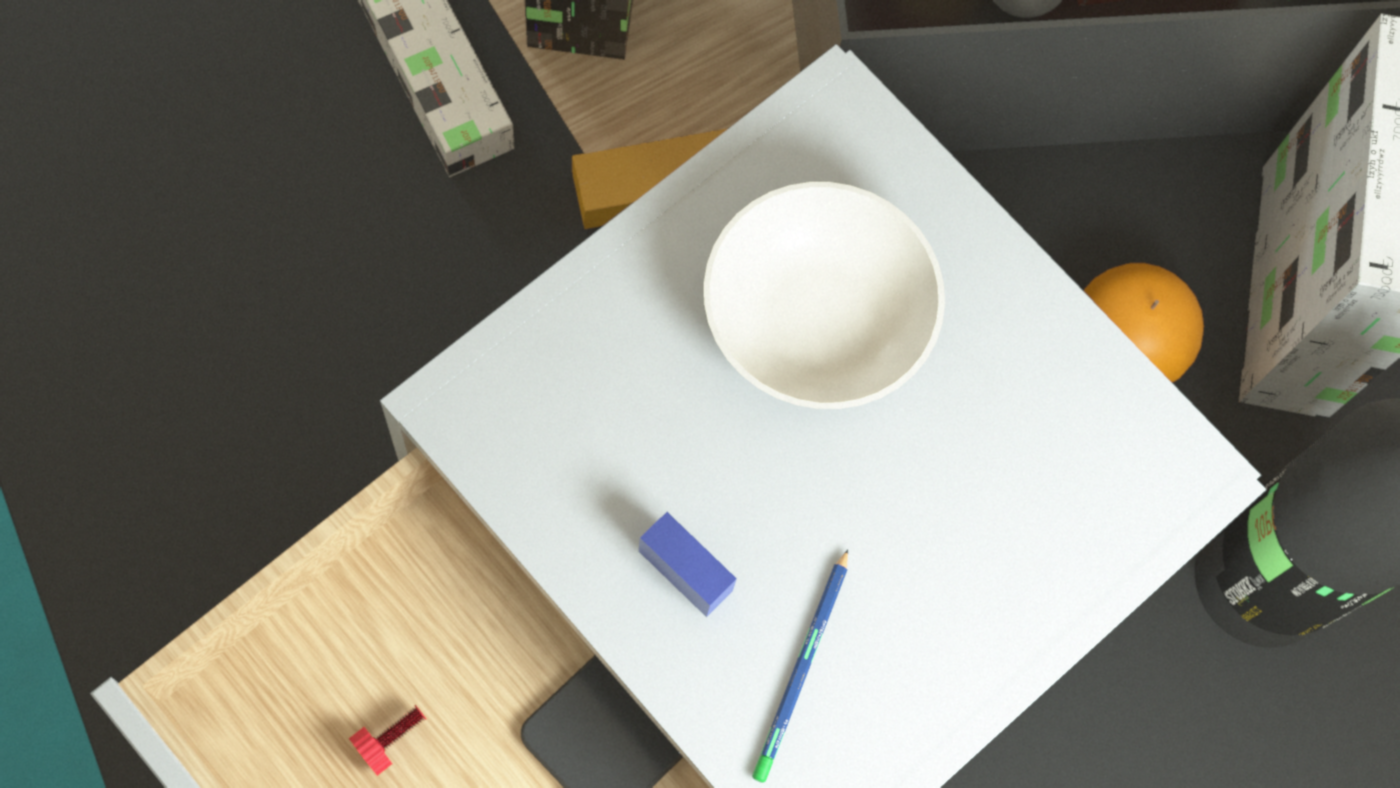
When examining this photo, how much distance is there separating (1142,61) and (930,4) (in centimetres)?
18.6

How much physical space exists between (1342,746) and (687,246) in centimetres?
53.2

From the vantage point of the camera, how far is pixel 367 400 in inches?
51.00

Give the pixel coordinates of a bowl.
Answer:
(824, 295)

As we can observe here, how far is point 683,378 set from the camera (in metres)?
1.041

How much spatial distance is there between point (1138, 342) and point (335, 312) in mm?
501

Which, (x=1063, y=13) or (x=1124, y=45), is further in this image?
(x=1063, y=13)

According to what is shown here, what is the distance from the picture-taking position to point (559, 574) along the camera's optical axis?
1.007m

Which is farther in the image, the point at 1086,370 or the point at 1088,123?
the point at 1088,123

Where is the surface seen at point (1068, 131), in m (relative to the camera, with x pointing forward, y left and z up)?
(1.356, -0.241, 0.172)

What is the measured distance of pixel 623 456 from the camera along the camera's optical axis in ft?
3.370

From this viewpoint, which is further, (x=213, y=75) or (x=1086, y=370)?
(x=213, y=75)

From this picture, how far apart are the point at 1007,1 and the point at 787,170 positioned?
34.0cm

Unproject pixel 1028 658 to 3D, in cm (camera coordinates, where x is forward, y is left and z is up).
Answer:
(100.7, -16.0, -12.9)

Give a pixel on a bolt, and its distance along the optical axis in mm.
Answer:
(382, 742), 1040 mm

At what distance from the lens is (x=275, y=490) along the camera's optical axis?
4.182 feet

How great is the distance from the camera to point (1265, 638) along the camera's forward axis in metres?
1.257

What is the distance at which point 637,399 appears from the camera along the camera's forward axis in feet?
3.401

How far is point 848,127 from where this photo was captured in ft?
3.571
